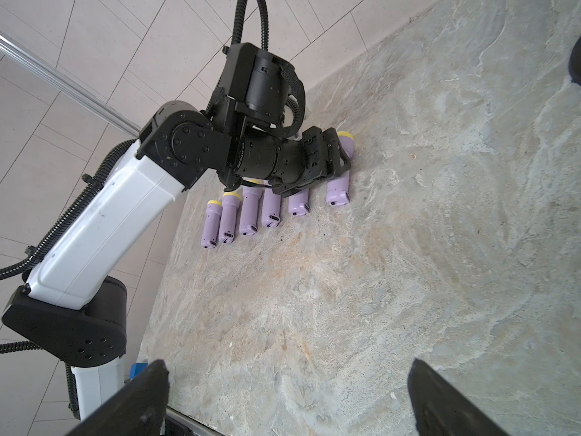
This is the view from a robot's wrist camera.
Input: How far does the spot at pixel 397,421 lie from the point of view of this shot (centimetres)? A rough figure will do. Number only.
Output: 26
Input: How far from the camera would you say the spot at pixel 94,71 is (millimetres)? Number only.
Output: 682
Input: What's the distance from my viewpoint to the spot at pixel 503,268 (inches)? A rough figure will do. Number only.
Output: 10
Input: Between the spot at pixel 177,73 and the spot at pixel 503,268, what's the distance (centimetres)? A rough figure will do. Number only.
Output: 79
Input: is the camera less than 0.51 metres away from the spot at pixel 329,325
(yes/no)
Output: yes
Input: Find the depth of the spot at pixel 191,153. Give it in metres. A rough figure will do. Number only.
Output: 0.25
